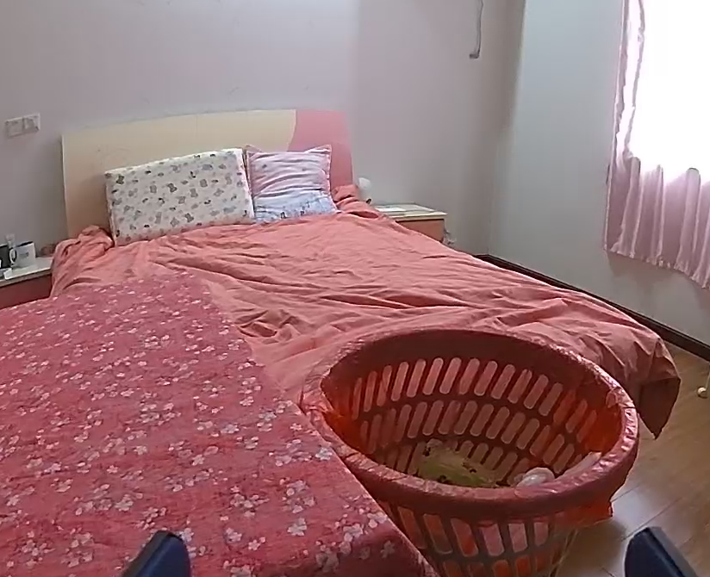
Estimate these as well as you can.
Prompt: Estimate depth: pixel column 24, row 98.
A: 217 centimeters
B: 59 centimeters
C: 113 centimeters
D: 416 centimeters
Response: A

Prompt: At what distance from the camera does pixel column 512, row 198 appear?
A: 197 centimeters
B: 349 centimeters
C: 619 centimeters
Response: B

Prompt: From where this photo was taken, how far away is pixel column 169, row 198?
A: 512 centimeters
B: 238 centimeters
Response: B

Prompt: What distance is there between pixel column 227, row 31 and pixel column 467, row 171?
A: 116 centimeters
B: 182 centimeters
Response: B

Prompt: Report the point-to-point distance between pixel column 24, row 98 and pixel column 653, row 196.
A: 74 centimeters
B: 325 centimeters
C: 155 centimeters
D: 679 centimeters
Response: B

Prompt: Distance of pixel column 653, row 196 from the lens?
A: 546 centimeters
B: 247 centimeters
C: 367 centimeters
Response: B

Prompt: Looking at this photo, is pixel column 621, row 530 or pixel column 467, row 171 farther from where the picture was taken?
A: pixel column 467, row 171
B: pixel column 621, row 530
Response: A

